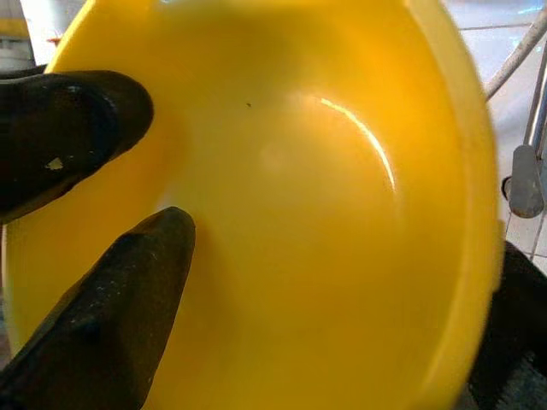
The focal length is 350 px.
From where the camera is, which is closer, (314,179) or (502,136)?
(314,179)

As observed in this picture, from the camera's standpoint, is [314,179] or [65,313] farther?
[314,179]

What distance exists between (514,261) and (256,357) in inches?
2.72

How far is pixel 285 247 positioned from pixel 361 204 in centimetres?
2.6

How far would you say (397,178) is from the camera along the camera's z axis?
3.48 inches

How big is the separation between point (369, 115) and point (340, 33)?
0.022m

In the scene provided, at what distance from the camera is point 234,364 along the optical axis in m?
0.097

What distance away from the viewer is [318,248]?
0.101 metres

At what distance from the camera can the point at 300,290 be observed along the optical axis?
102mm

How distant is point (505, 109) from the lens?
382 millimetres

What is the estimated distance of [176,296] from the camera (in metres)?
0.082

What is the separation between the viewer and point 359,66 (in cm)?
8.3

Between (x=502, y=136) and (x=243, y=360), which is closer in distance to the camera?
(x=243, y=360)

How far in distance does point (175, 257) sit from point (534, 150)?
40.5 cm

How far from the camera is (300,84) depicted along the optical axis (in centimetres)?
9.8

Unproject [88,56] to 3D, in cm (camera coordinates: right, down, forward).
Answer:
(-4.7, -3.7, 8.9)

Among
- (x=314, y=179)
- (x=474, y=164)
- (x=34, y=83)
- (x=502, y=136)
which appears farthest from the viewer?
(x=502, y=136)

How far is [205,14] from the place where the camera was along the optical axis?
0.293 feet

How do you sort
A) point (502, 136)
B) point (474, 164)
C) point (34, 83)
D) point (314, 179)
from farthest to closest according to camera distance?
point (502, 136) > point (314, 179) > point (34, 83) > point (474, 164)

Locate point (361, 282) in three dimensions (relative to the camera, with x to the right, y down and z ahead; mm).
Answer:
(24, 22, 94)

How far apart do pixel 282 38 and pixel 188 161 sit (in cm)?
4.8

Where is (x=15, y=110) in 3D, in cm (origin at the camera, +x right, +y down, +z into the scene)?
(-5.5, -1.9, 7.4)
